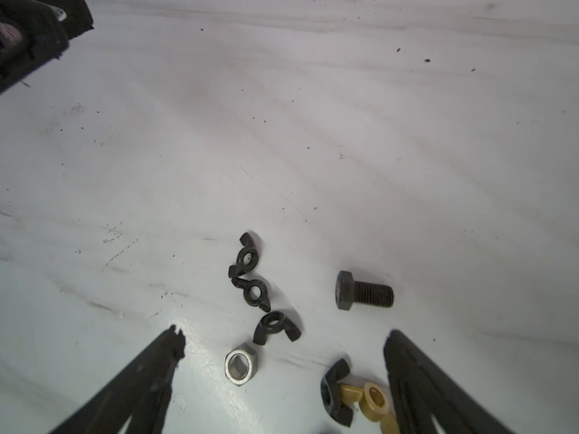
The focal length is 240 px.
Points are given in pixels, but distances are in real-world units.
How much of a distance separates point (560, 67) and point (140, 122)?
41.8 cm

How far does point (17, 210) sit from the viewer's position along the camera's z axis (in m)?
0.28

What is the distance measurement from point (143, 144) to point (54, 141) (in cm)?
14.0

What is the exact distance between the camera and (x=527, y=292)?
0.18m

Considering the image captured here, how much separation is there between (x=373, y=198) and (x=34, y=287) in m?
0.36

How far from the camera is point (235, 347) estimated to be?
209 mm

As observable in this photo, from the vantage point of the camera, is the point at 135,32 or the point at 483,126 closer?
the point at 483,126

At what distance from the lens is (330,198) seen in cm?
22.2

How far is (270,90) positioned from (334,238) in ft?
0.54

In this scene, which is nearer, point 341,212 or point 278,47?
point 341,212

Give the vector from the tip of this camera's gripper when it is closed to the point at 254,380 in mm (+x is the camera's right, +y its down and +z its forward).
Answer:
(-24, 77, 104)

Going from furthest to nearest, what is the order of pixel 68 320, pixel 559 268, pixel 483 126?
pixel 68 320 > pixel 483 126 > pixel 559 268

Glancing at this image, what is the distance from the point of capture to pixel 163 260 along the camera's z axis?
23.7 cm

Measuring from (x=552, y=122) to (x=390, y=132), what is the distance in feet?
0.41

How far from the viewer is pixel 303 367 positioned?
0.20 metres

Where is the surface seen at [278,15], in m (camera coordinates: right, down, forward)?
(-0.013, -0.225, 0.280)

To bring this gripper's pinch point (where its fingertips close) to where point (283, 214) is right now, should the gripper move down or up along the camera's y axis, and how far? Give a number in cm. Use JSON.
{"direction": "up", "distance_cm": 4.9}

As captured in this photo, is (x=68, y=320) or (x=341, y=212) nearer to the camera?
(x=341, y=212)

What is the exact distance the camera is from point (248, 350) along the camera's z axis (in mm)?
199

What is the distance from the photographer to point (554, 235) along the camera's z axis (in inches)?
7.41

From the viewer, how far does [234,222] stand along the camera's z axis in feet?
0.76

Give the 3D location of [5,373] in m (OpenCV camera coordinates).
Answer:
(-0.285, 0.148, 0.239)

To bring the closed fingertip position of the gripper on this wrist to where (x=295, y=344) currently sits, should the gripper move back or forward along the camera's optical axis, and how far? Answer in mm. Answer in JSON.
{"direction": "forward", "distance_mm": 105}

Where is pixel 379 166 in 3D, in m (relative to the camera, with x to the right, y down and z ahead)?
(0.080, -0.043, 0.221)

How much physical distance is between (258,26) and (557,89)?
295mm

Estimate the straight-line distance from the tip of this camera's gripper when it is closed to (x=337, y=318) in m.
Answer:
0.12

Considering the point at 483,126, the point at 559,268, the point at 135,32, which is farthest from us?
the point at 135,32
